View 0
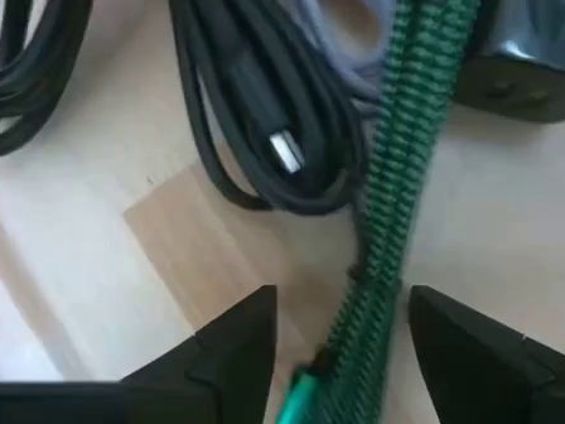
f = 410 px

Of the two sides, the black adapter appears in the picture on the right.
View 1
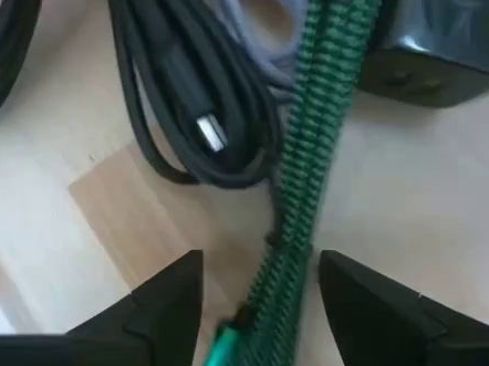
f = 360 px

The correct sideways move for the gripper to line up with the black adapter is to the right.
